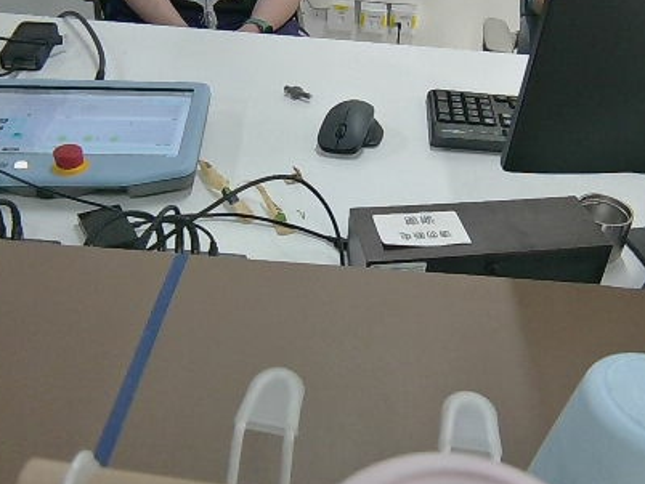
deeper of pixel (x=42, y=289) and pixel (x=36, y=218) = Pixel (x=36, y=218)
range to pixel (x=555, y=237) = 66 cm
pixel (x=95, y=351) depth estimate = 48 cm
